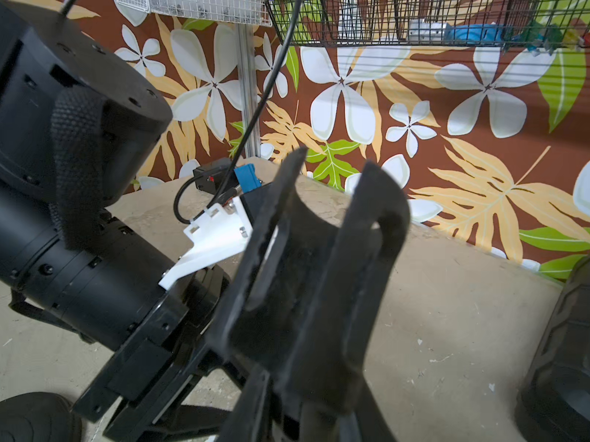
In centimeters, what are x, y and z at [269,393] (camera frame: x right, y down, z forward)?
(-0.7, 4.4, 6.8)

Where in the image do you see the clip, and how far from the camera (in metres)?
[219, 234], 0.159 metres

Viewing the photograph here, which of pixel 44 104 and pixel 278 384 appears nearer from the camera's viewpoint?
pixel 278 384

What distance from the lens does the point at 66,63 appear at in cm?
10.0

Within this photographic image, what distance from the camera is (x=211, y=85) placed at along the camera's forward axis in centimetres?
68.1

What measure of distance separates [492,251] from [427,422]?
0.349 metres

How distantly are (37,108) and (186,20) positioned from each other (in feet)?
2.095

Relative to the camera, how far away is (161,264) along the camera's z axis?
0.525 feet

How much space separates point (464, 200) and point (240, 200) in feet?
1.492

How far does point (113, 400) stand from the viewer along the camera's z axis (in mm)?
118

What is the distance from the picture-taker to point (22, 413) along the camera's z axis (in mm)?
216

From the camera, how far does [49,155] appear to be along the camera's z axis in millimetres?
109

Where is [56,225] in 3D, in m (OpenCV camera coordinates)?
(-0.118, 0.002, 0.127)

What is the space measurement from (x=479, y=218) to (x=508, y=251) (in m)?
0.069

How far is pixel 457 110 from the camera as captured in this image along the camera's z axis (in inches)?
16.07

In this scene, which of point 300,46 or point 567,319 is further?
point 300,46

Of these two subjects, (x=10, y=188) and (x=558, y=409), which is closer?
(x=10, y=188)

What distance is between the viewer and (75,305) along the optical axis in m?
0.131
